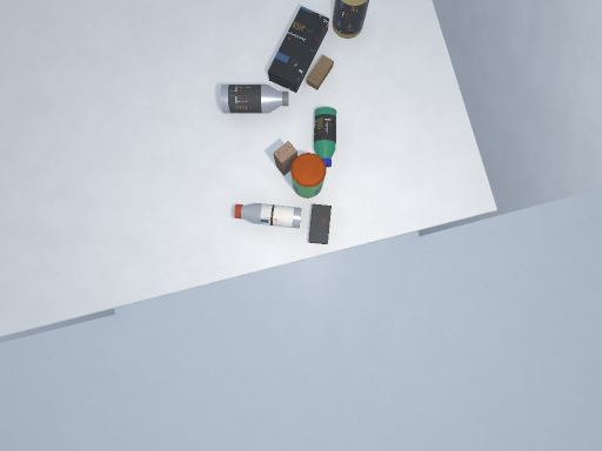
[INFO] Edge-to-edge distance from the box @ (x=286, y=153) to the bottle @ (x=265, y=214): 6.8 cm
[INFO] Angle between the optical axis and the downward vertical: 6 degrees
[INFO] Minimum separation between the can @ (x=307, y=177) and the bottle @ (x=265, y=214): 2.5 cm
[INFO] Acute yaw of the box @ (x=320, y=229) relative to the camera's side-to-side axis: 84 degrees
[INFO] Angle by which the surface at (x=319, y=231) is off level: 0 degrees
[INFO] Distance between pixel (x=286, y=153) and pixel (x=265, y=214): 13.3 cm
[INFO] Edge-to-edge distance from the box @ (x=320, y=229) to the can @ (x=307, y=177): 1.7 cm
